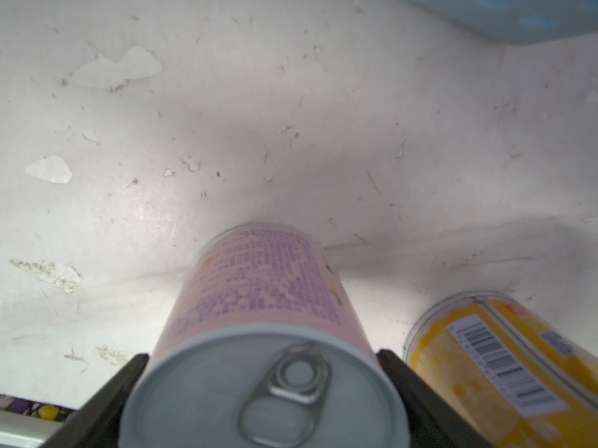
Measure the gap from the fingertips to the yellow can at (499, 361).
about 9.0 centimetres

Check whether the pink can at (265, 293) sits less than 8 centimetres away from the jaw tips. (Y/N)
Y

